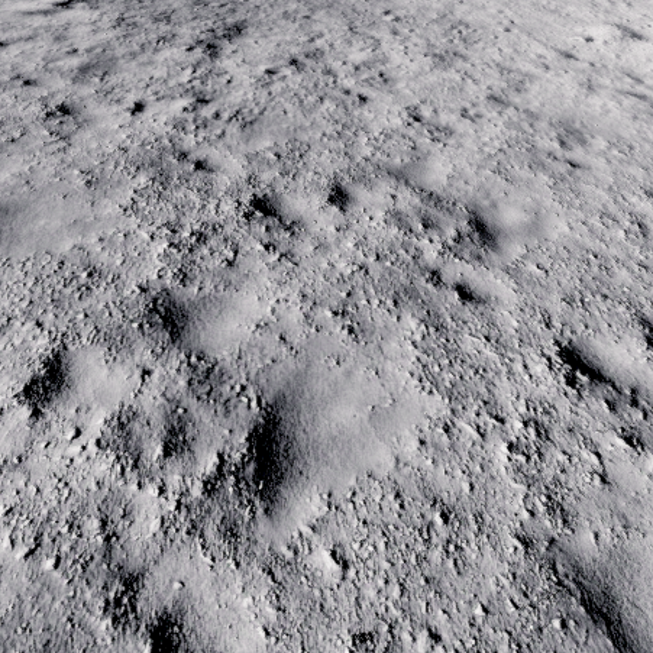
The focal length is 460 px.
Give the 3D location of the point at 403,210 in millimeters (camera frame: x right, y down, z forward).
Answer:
(1034, -1522, 6220)

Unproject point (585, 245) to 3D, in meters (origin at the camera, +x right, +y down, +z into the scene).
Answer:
(3.33, -1.02, 5.87)

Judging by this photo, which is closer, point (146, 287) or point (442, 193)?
point (146, 287)

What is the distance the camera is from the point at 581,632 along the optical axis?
2.83 meters

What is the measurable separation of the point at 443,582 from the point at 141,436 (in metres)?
2.45

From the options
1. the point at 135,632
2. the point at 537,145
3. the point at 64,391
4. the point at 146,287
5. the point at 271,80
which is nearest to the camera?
the point at 135,632

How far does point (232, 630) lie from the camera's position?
2735 millimetres

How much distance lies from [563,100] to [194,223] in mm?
8242

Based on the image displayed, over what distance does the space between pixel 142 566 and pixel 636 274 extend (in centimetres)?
595

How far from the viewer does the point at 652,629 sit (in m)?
2.85

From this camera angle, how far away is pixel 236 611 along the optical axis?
2.80 meters

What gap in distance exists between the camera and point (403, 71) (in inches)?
413

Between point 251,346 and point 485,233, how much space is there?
346 cm

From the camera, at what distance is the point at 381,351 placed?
4.41 m

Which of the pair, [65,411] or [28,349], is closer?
[65,411]

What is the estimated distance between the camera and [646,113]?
9.14 metres

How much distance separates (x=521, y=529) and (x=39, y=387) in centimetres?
394

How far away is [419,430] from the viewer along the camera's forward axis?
12.5ft

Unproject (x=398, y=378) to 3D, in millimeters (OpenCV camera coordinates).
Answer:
(669, 486, 4190)

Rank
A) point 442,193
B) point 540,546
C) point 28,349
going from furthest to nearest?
point 442,193 → point 28,349 → point 540,546

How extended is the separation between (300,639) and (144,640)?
0.92 metres

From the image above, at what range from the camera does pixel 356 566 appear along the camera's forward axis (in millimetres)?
3021

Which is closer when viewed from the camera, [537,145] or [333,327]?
[333,327]
